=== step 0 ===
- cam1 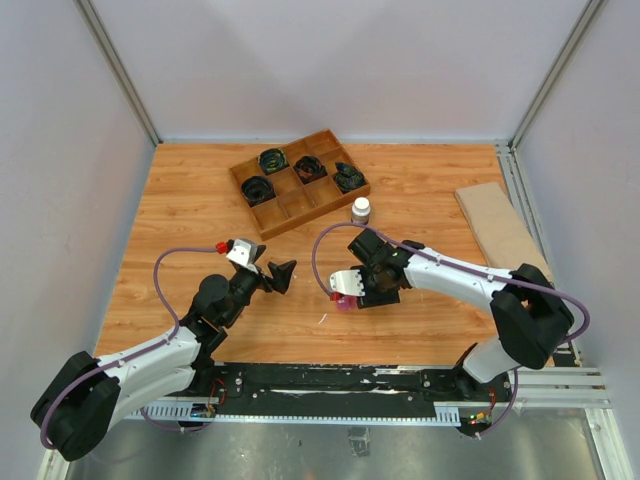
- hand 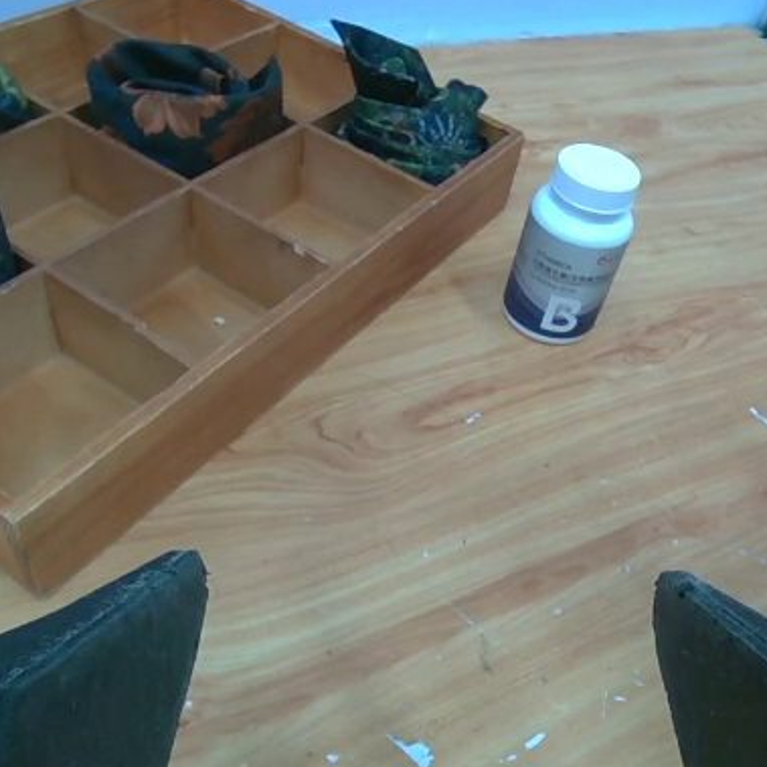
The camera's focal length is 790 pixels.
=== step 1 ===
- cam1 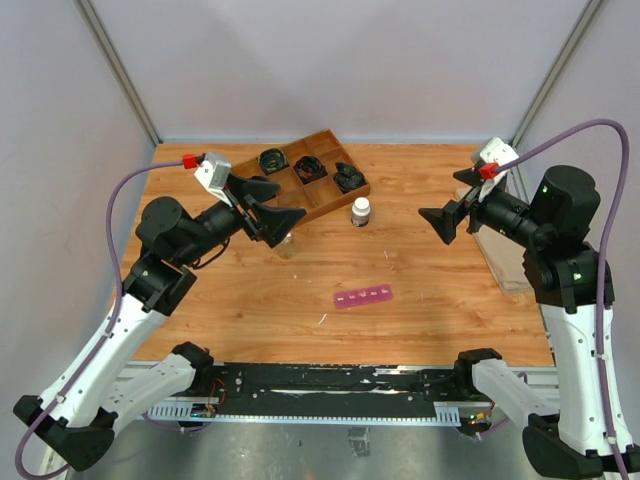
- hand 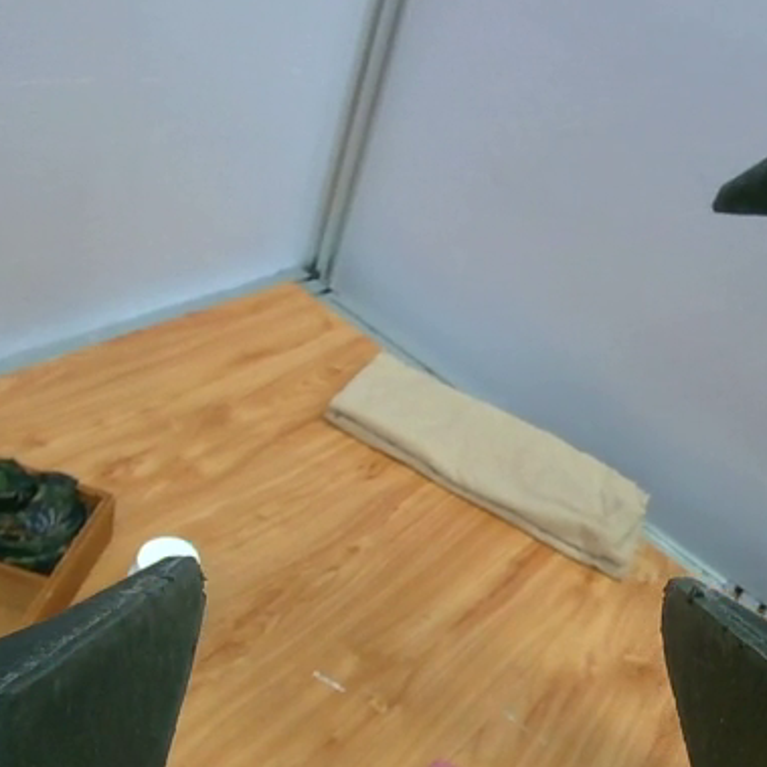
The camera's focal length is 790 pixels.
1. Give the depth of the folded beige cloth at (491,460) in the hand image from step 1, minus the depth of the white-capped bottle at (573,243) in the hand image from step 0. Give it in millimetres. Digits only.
436
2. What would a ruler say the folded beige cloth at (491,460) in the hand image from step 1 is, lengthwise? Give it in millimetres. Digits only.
330
